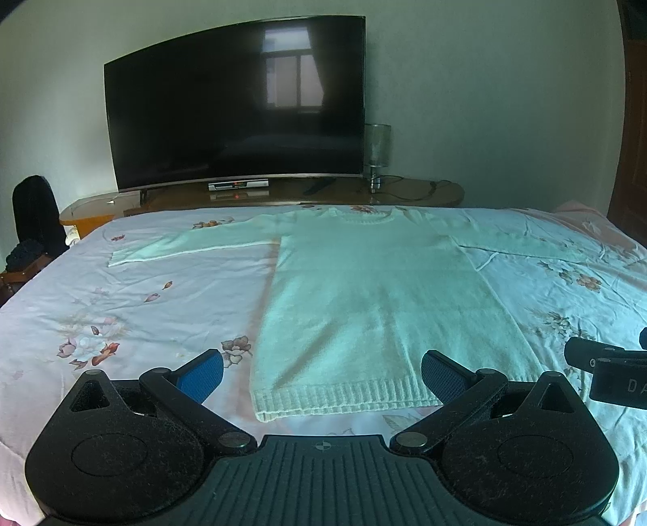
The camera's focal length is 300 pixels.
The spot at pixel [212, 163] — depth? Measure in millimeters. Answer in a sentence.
The spot at pixel [212, 163] sits 1158 millimeters from the camera.
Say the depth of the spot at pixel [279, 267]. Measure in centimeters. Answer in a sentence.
The range from the camera to the spot at pixel [279, 267] is 51.6 centimeters.
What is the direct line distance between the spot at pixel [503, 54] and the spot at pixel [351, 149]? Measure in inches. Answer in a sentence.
In the real scene, the spot at pixel [503, 54] and the spot at pixel [351, 149] are separated by 39.4 inches, point to point.
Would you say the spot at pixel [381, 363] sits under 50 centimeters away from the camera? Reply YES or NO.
YES.
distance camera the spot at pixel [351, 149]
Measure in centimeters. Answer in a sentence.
From the lens, the spot at pixel [351, 149] is about 111.6 centimeters away.
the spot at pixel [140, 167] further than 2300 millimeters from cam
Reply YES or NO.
NO.
